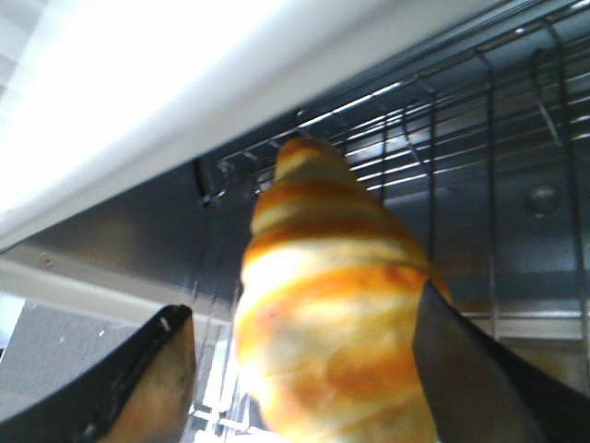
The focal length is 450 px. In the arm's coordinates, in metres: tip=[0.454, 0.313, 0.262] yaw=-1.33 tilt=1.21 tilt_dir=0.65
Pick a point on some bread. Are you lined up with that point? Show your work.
Bread: pixel (332, 315)
Where the gripper would land if it went straight down: (337, 348)
Gap right in the image ≈ 0.002 m
Gap up in the image ≈ 0.008 m
Image right, in the arm's axes = (cos(yaw), sin(yaw)) = (cos(-1.33), sin(-1.33)) = (0.238, -0.971)
Image up, in the arm's axes = (-sin(yaw), cos(yaw)) = (0.971, 0.238)
Move = gap right * image right + gap up * image up = 0.002 * (0.238, -0.971) + 0.008 * (0.971, 0.238) = (0.008, 0.000) m
Goal = tip + move = (0.454, 0.313) + (0.008, 0.000) = (0.462, 0.313) m
Length of the move = sqrt(0.008^2 + 0.000^2) = 0.008 m
Lined up (within 0.02 m)? 0.008 < 0.02, so yes
